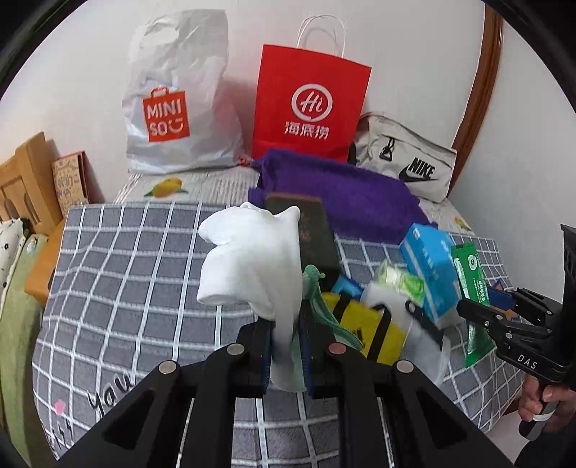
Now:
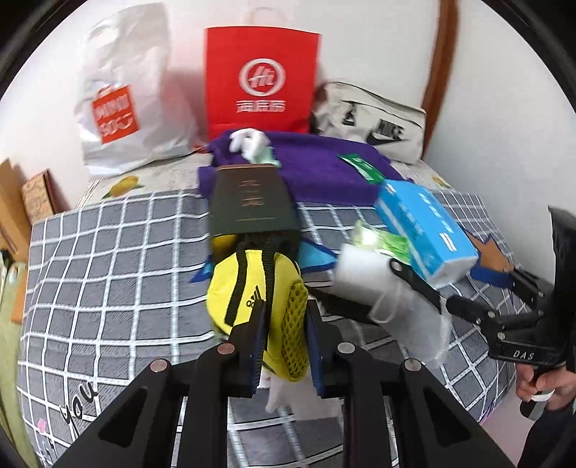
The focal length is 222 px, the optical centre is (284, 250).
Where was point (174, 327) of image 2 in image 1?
[217, 335]
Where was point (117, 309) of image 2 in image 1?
[160, 310]
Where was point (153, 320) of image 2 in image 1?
[196, 326]
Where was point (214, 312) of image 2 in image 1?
hidden
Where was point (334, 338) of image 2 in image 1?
on the gripper
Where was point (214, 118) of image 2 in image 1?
[260, 134]
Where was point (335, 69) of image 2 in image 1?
[379, 101]
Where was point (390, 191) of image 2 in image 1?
[415, 235]
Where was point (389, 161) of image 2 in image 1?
[418, 201]
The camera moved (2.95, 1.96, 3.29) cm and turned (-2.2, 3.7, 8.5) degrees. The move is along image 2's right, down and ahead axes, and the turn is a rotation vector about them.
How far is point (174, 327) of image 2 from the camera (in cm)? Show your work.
Match in image 1: (217, 335)
Lens distortion: too large to triangulate
Estimated depth ≈ 17.1 cm
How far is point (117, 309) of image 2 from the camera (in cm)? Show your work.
Match in image 1: (160, 310)
Lens distortion: too large to triangulate
Estimated depth ≈ 17.1 cm
